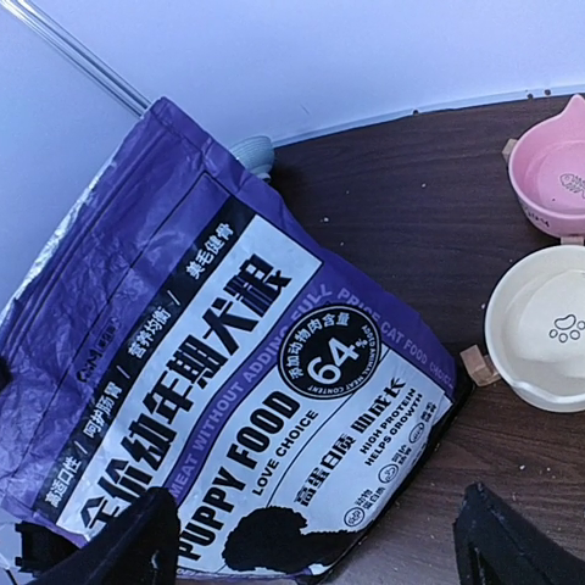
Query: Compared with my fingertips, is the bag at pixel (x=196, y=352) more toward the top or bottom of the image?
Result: The bag at pixel (x=196, y=352) is closer to the top edge than the fingertips.
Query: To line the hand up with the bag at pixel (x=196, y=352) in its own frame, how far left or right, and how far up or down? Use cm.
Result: Go 6.3 centimeters left and 3.0 centimeters down.
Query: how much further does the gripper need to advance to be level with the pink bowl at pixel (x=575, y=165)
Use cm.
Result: The pink bowl at pixel (x=575, y=165): 29.2 centimeters.
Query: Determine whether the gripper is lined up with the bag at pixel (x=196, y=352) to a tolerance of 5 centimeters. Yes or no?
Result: No.
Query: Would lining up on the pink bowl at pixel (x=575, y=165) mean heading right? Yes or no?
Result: Yes.
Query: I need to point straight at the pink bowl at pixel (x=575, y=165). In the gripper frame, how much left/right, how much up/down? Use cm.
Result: Go 25.7 centimeters right and 6.5 centimeters up.
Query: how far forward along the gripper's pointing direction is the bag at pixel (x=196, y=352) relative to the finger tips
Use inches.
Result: 4.8 inches forward.
